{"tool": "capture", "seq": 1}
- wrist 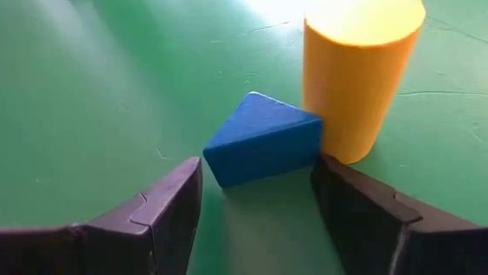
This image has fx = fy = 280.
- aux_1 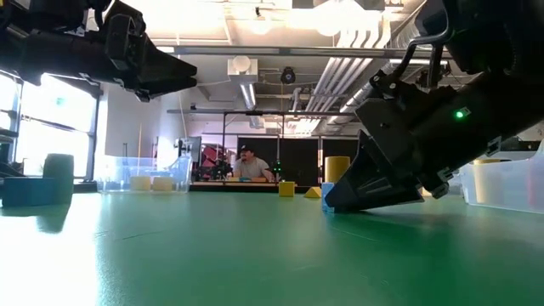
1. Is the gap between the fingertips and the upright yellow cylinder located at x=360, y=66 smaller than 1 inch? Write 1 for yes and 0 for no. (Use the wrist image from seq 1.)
0
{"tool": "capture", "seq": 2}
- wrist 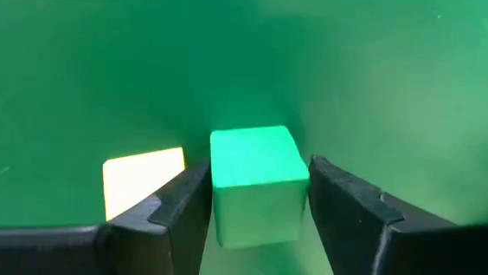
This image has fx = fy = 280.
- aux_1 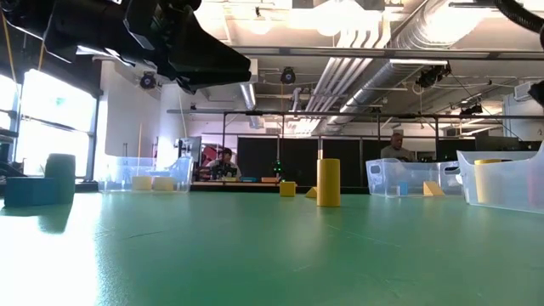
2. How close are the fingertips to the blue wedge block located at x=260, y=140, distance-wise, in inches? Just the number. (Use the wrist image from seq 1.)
0.7
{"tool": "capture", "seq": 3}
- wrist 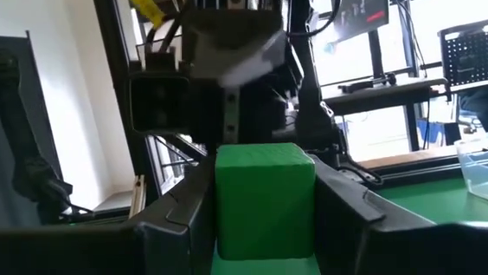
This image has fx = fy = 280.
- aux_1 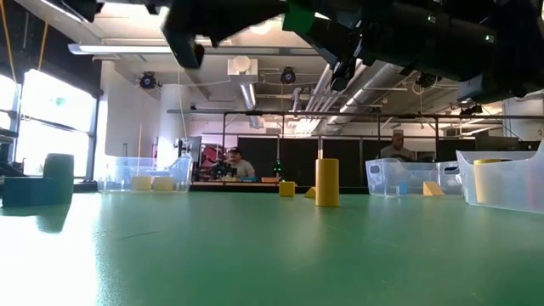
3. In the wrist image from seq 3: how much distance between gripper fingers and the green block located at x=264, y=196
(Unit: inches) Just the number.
0.9
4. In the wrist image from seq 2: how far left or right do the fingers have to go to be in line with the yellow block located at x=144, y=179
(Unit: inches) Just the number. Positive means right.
-1.8
